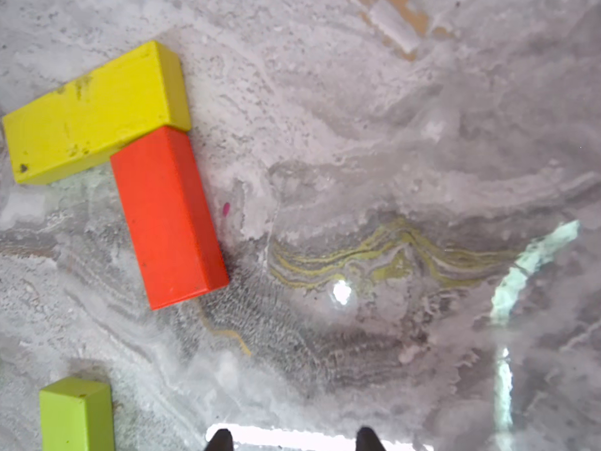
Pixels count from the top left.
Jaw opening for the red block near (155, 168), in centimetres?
3.2 centimetres
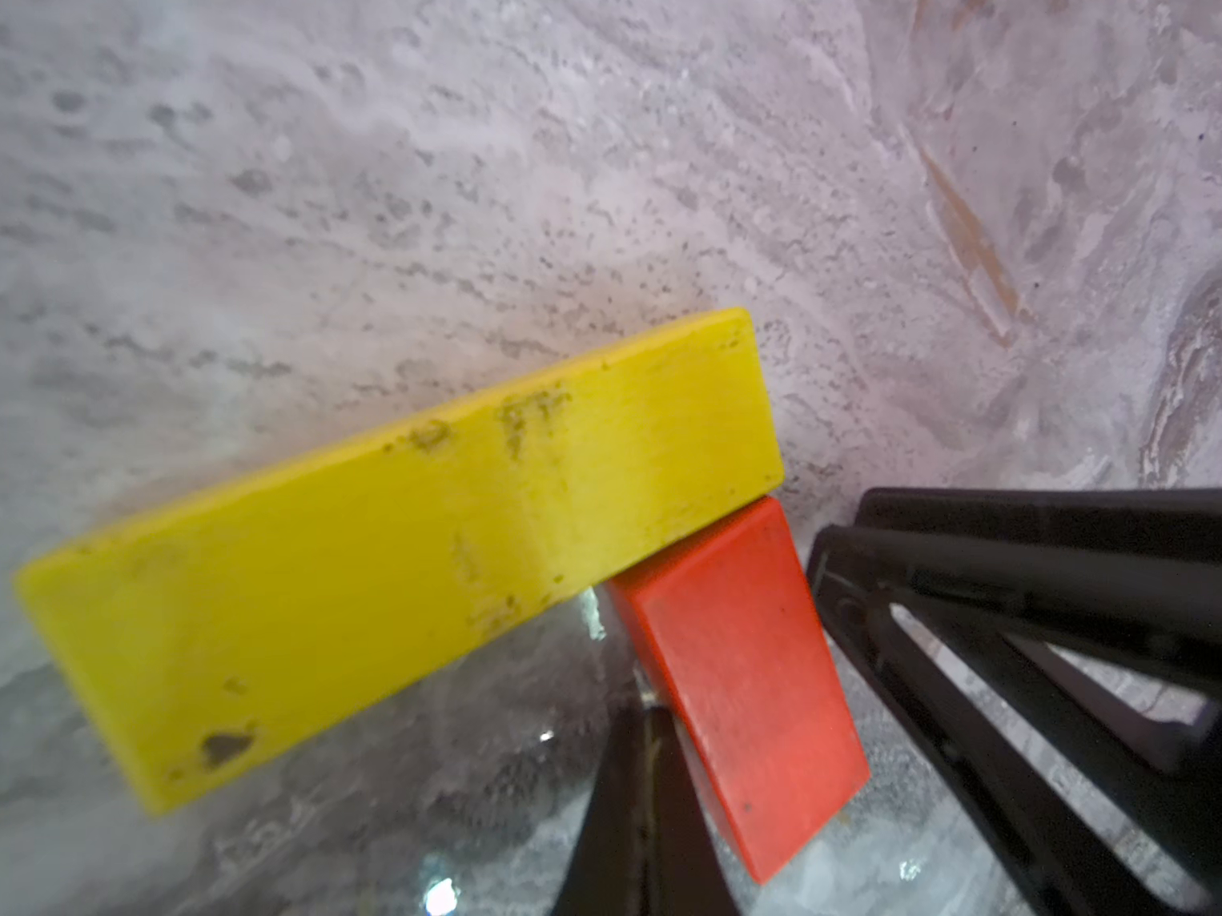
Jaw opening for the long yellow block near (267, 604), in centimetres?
2.9 centimetres
